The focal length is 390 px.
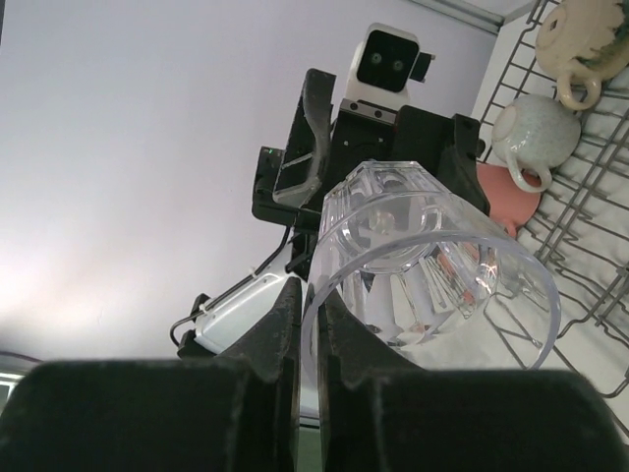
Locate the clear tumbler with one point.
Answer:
[432, 266]

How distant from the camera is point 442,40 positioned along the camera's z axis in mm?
836

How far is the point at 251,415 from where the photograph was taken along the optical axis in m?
0.047

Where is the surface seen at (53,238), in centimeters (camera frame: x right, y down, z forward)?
(-58.5, 0.6, 84.3)

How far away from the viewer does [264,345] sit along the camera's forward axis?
8.3 cm

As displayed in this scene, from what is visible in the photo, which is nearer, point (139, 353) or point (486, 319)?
point (486, 319)

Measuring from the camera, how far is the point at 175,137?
81.9cm

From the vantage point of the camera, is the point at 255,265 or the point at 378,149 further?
the point at 255,265

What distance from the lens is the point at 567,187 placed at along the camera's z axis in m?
0.505

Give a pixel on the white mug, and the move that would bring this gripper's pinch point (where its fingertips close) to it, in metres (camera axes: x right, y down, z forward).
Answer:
[531, 129], offset (0.274, -0.152, 0.335)

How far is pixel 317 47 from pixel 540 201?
54.1 cm

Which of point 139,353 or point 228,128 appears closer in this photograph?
point 228,128

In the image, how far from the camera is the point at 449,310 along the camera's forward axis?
160mm

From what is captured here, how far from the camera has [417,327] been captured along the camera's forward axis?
162mm

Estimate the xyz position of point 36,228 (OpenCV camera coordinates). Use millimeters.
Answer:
(-617, -16, 835)

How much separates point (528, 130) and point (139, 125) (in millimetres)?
729

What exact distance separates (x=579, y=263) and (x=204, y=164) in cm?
70.4

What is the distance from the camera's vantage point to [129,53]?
776 millimetres

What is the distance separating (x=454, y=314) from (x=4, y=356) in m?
1.089

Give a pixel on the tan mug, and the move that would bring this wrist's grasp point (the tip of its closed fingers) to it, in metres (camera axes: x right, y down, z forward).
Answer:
(590, 33), offset (0.312, -0.246, 0.283)
